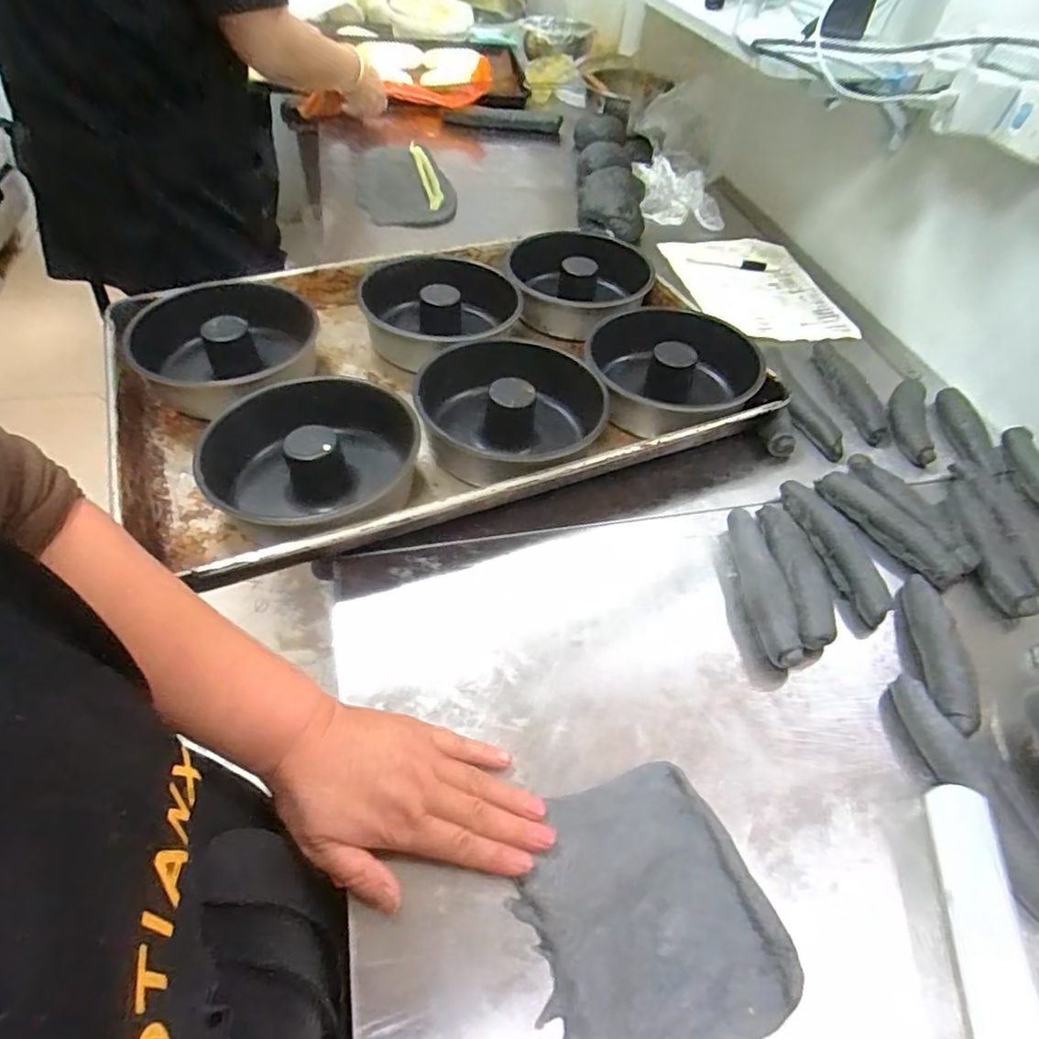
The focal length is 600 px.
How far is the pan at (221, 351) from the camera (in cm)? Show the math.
Endpoints: (122, 349), (316, 349)
Real size ≈ 19.5 cm
Apparent size = 316 − 122 = 194 px
Depth = focal length × real size ÷ apparent size = 600 × 19.5 ÷ 194 = 60.3 cm
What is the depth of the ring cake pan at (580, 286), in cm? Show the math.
Endpoints: (510, 273), (654, 273)
Real size ≈ 17.5 cm
Apparent size = 654 − 510 = 144 px
Depth = focal length × real size ÷ apparent size = 600 × 17.5 ÷ 144 = 72.9 cm
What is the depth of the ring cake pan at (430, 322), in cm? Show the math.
Endpoints: (372, 345), (513, 284)
Real size ≈ 17.2 cm
Apparent size = √((513 − 372)² + (345 − 284)²) = 154 px
Depth = focal length × real size ÷ apparent size = 600 × 17.2 ÷ 154 = 67.0 cm
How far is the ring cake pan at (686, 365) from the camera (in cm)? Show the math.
Endpoints: (586, 363), (765, 363)
Real size ≈ 18.3 cm
Apparent size = 765 − 586 = 179 px
Depth = focal length × real size ÷ apparent size = 600 × 18.3 ÷ 179 = 61.3 cm
